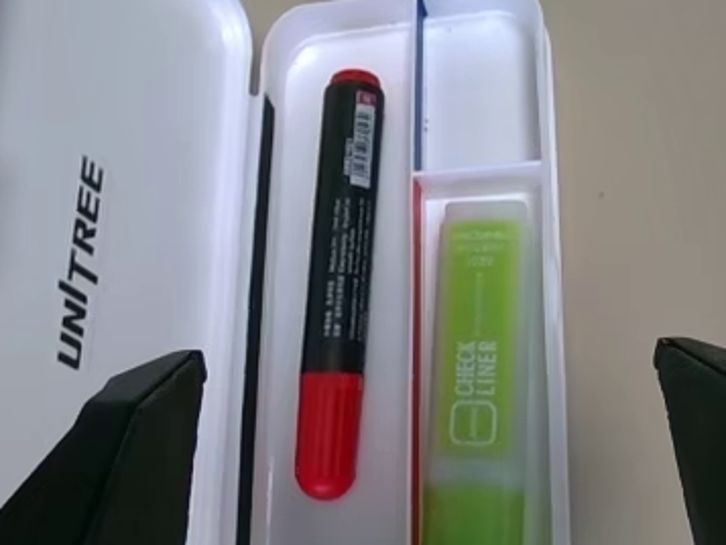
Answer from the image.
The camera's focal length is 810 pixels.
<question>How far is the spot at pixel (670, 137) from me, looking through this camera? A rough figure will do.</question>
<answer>about 232 mm</answer>
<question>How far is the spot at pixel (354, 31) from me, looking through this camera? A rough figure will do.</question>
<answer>about 261 mm</answer>
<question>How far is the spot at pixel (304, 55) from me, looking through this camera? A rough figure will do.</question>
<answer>about 262 mm</answer>
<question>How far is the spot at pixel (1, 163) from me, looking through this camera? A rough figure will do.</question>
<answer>about 185 mm</answer>
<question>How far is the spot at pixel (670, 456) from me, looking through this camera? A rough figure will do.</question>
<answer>about 201 mm</answer>
